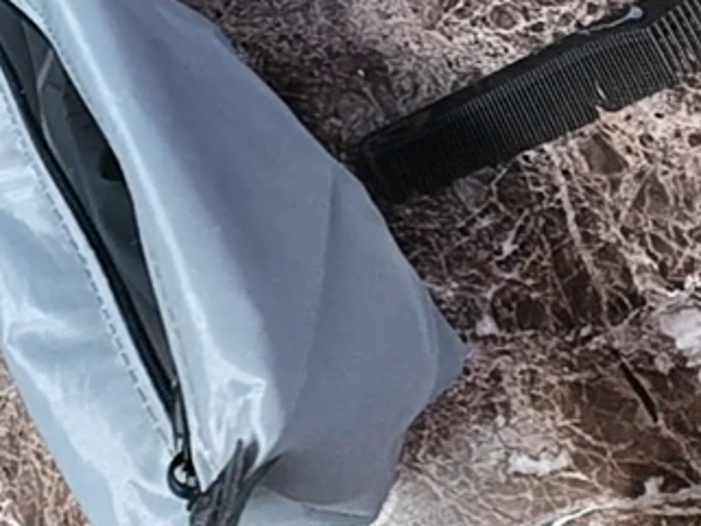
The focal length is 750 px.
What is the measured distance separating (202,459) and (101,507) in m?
0.03

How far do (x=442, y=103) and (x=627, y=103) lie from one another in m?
0.05

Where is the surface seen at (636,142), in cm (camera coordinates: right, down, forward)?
(7.5, -2.9, 18.4)

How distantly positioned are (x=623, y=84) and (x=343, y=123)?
7.9 centimetres

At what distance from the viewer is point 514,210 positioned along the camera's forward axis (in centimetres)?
19.2

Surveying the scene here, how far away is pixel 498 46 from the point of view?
198mm

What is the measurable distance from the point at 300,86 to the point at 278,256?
0.364ft

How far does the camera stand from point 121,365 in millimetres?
123

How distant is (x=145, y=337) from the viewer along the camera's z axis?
0.402 feet

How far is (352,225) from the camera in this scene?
14.3 centimetres

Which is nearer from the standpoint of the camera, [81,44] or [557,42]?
[81,44]

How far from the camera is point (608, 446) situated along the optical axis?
17.9 cm

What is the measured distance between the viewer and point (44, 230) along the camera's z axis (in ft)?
0.46

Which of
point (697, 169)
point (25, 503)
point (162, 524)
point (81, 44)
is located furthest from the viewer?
point (25, 503)

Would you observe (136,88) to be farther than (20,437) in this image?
No

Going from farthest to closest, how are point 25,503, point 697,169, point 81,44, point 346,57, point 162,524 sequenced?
point 25,503 → point 346,57 → point 697,169 → point 81,44 → point 162,524

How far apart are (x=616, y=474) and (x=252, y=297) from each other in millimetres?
120

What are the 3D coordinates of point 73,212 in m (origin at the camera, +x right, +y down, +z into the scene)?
(-0.053, -0.009, 0.137)

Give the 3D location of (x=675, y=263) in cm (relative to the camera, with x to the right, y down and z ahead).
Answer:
(8.2, 0.1, 17.8)

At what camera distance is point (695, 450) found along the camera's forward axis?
17.2 cm

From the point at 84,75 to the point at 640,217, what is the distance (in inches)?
5.36

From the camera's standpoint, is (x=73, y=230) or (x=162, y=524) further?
(x=73, y=230)

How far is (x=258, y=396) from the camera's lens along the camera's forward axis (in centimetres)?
9.8
